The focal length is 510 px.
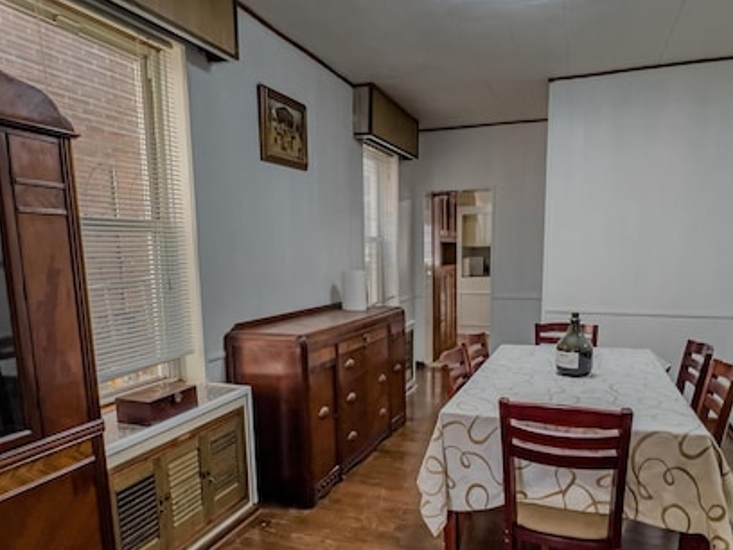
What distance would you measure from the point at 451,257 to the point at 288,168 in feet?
11.4

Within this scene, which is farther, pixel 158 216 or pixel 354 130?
pixel 354 130

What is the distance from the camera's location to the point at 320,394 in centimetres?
281

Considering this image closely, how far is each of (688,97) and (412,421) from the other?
10.7ft

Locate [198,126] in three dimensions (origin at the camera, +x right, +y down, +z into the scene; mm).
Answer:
(-817, -713, 2680)

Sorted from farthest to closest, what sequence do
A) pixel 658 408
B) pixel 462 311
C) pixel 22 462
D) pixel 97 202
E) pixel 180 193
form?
pixel 462 311 → pixel 180 193 → pixel 97 202 → pixel 658 408 → pixel 22 462

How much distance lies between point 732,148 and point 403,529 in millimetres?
3561

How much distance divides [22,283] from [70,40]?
116 cm

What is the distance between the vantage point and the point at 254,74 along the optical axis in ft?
10.2

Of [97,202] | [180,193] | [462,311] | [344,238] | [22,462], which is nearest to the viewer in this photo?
[22,462]

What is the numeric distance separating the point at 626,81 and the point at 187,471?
4.03m

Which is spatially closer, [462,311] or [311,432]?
[311,432]

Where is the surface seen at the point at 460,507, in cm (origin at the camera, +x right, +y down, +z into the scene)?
(35, 86, 177)

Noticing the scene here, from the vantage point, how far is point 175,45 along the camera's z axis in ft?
8.32

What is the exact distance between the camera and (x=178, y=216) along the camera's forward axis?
2579mm

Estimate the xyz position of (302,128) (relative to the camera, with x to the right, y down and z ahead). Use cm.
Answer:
(-41, -95, 356)

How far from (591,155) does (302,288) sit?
2513mm

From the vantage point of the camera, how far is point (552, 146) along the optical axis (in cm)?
415

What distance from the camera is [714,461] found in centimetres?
146

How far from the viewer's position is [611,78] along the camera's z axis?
3.98 metres

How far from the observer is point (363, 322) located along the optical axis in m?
3.32

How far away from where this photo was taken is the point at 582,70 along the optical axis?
156 inches

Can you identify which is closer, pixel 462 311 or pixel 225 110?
pixel 225 110
